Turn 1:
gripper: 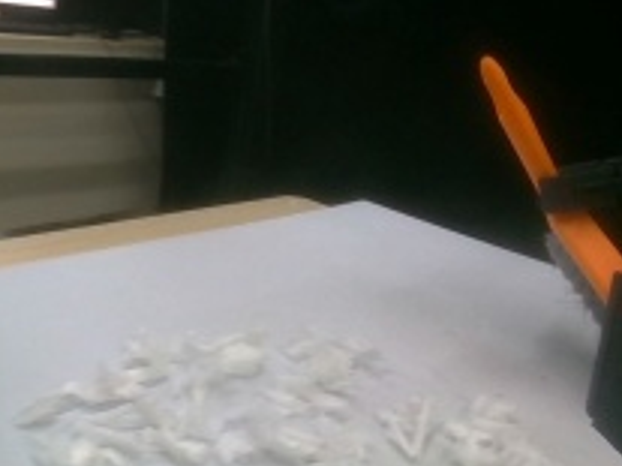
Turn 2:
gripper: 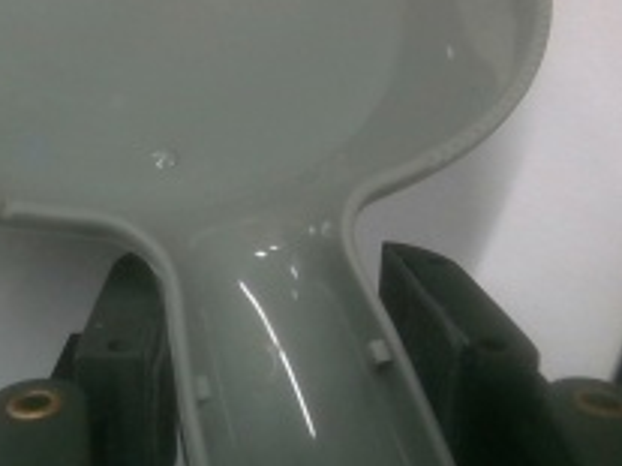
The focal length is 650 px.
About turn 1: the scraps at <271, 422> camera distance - 0.32 m.
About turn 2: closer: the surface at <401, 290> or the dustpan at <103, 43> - The surface at <401, 290>.
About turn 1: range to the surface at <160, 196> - 1.80 m.
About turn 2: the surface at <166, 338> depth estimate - 0.08 m.
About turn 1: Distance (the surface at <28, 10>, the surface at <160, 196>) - 0.66 m.
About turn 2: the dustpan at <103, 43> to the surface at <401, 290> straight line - 0.09 m.
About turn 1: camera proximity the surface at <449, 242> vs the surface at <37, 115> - The surface at <449, 242>.
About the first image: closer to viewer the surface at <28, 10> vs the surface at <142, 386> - The surface at <142, 386>.
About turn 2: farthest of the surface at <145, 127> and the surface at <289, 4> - The surface at <289, 4>.
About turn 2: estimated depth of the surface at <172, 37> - 0.15 m.
